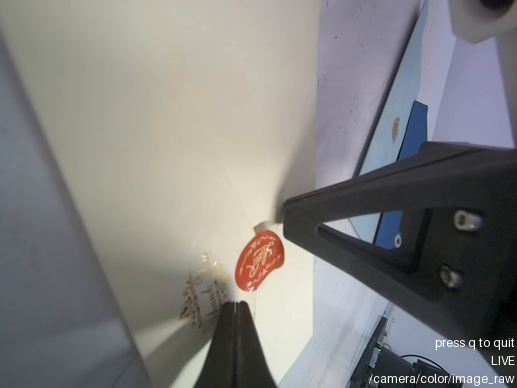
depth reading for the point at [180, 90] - 0.06 m
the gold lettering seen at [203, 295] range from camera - 0.08 m
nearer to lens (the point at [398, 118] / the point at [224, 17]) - the point at [224, 17]
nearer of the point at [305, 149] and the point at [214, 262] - the point at [214, 262]
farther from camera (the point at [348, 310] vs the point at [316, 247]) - the point at [348, 310]
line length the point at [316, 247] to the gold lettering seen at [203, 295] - 0.05 m
